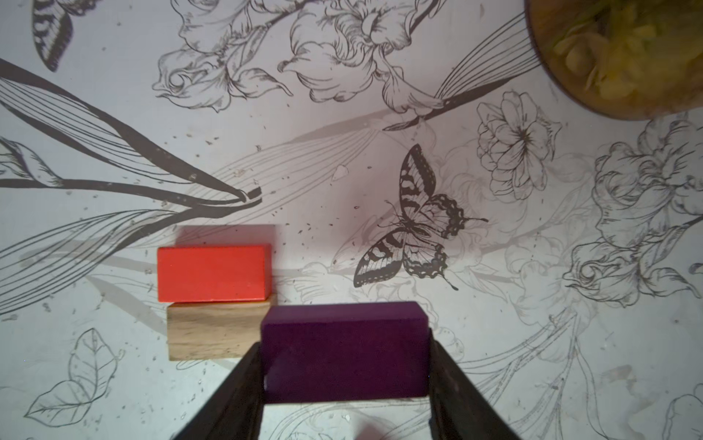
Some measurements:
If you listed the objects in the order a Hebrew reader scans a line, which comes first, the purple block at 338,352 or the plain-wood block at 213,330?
The purple block
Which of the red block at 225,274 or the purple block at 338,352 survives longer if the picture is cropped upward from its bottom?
The red block
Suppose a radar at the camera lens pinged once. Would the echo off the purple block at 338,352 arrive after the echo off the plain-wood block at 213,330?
No
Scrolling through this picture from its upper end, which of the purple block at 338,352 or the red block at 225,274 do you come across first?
The red block
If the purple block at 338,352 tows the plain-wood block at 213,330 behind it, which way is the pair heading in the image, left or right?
Right
